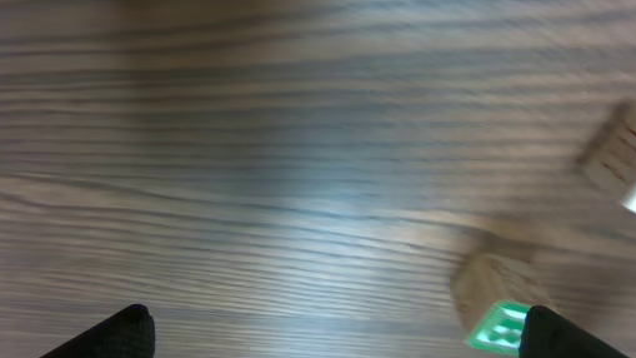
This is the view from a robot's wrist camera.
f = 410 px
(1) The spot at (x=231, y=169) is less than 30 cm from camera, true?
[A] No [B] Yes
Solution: [B] Yes
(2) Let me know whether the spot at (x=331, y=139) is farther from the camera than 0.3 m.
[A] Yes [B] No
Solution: [B] No
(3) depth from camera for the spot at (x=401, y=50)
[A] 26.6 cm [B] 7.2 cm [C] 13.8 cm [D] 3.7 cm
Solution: [C] 13.8 cm
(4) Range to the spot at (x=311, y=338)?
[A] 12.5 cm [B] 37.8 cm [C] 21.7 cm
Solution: [C] 21.7 cm
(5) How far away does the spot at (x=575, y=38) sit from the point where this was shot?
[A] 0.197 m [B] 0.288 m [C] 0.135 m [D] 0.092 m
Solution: [C] 0.135 m
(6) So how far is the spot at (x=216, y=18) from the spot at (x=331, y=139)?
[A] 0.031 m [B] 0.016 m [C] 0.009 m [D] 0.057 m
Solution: [D] 0.057 m
